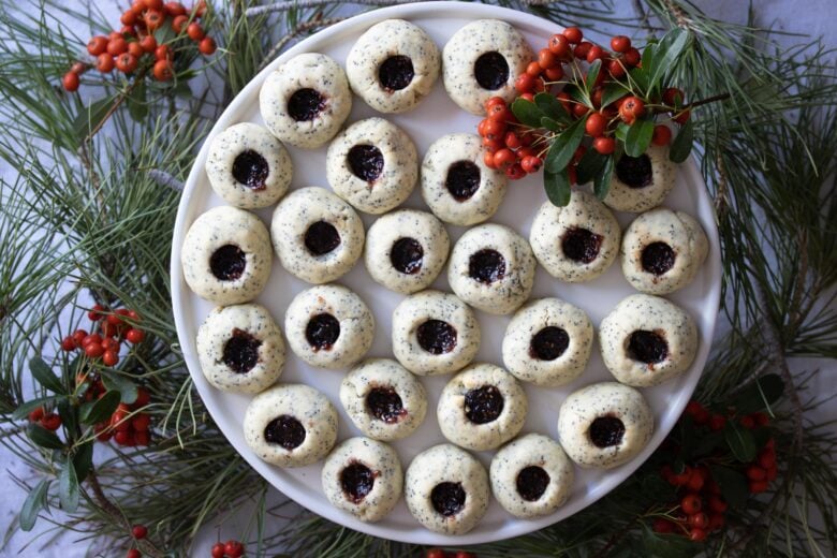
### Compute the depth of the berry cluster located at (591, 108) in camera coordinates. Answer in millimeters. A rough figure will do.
645 millimetres

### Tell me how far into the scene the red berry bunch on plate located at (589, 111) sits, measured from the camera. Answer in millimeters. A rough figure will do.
646 millimetres

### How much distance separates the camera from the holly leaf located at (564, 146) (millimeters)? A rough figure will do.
640 millimetres

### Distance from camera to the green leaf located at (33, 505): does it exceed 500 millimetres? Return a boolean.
true

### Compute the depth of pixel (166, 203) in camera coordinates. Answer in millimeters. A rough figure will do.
736 millimetres

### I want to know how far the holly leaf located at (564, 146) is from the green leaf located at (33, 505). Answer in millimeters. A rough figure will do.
305 millimetres

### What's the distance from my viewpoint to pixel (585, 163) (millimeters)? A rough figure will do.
651 millimetres

